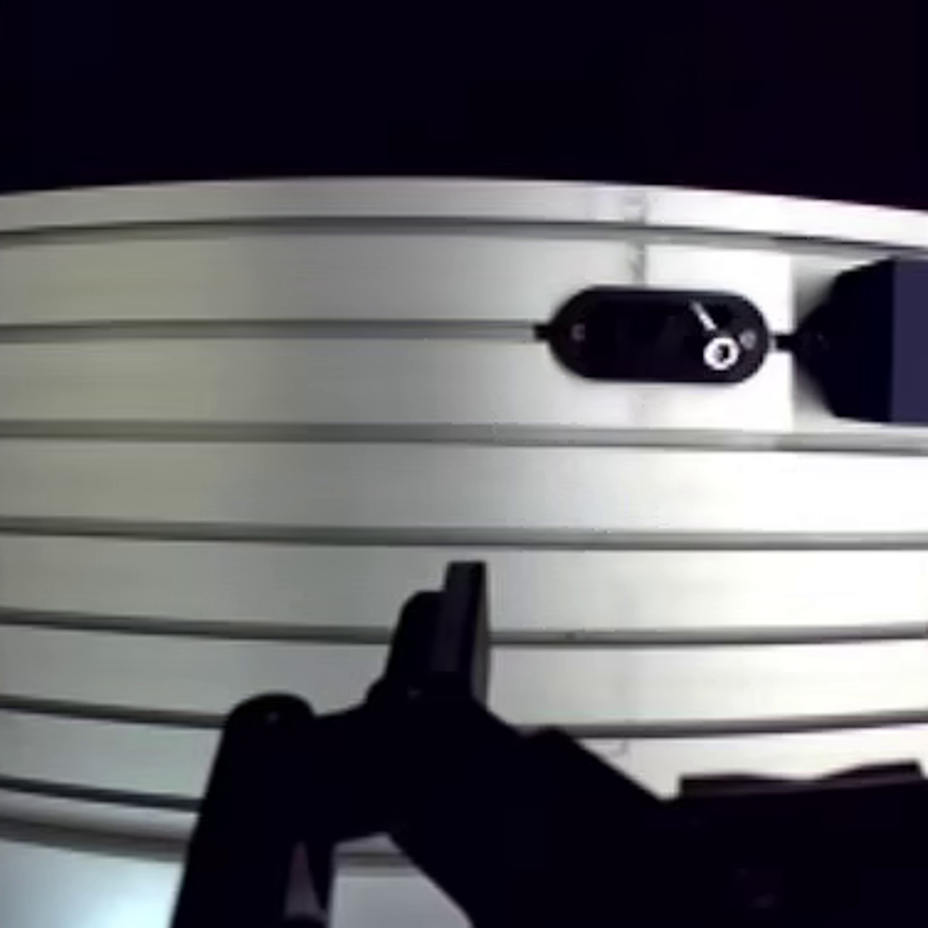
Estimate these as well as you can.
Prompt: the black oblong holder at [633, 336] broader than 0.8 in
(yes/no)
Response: Yes.

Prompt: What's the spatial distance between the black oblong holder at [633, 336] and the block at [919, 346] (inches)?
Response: It's about 5.3 in.

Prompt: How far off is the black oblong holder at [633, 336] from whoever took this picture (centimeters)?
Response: 44.6 cm, roughly.

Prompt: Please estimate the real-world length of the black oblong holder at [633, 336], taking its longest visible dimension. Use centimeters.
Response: Estimated 11.7 cm.

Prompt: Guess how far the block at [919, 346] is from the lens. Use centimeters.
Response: I'd say 39.7 cm.

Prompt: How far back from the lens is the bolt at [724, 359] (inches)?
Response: Close to 17.7 in.

